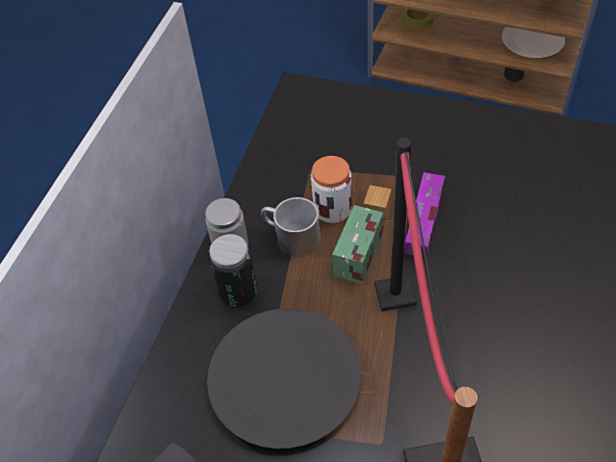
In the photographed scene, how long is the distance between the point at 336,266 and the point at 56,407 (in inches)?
25.94

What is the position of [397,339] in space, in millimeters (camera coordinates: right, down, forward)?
(157, 192, 1351)

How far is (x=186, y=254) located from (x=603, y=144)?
1093mm

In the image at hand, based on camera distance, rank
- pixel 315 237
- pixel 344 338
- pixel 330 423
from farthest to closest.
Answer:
1. pixel 315 237
2. pixel 344 338
3. pixel 330 423

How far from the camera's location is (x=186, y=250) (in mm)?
2079

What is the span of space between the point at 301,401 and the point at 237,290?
9.04 inches

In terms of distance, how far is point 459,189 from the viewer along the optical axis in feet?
5.103

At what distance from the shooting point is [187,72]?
1.855 metres

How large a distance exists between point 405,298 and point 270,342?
0.255m

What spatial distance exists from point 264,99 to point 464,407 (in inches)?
72.98

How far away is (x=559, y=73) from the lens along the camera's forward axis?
240.5 cm

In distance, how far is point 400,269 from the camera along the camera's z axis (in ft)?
4.350

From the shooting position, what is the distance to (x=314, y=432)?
1235mm

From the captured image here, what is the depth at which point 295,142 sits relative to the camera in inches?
65.49

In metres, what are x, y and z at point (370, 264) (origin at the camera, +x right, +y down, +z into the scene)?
(0.117, 0.063, 1.443)

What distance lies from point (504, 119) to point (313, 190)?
49.3 cm

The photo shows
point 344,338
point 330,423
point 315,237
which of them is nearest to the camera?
point 330,423

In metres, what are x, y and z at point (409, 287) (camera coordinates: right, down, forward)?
(0.186, 0.103, 1.399)

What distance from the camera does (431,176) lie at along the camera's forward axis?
1.529 metres

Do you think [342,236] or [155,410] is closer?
[155,410]

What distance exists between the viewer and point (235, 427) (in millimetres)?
1245

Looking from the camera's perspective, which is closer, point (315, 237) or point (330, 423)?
point (330, 423)
